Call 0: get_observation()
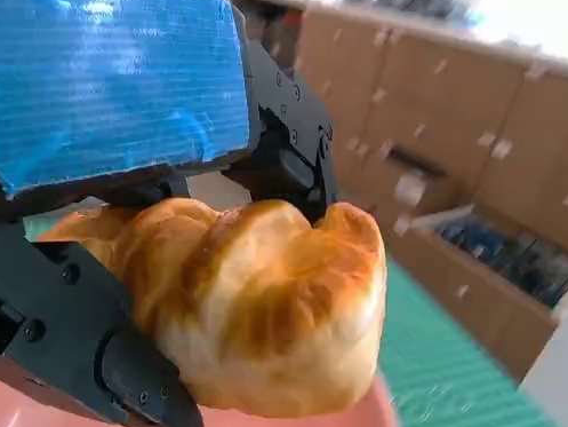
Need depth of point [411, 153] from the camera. About 2.00 m.
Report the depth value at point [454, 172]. About 1.84 m.
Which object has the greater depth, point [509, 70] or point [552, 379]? Point [509, 70].
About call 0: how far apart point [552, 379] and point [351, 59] About 1.75 m.
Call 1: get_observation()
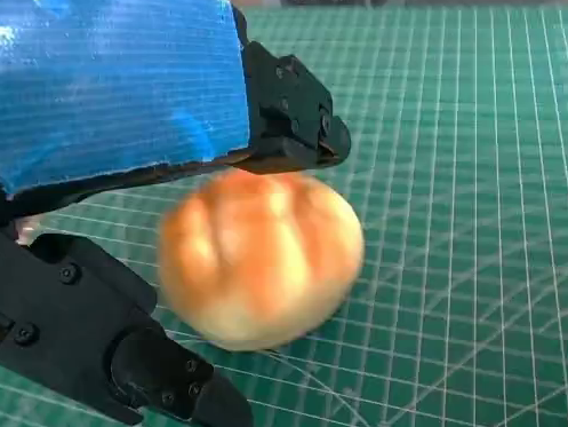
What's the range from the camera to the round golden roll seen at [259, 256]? About 0.14 m.
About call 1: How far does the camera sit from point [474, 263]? About 0.19 m.
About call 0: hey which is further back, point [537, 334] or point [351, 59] Point [351, 59].
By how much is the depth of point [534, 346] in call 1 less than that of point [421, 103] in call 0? 1.77 m.
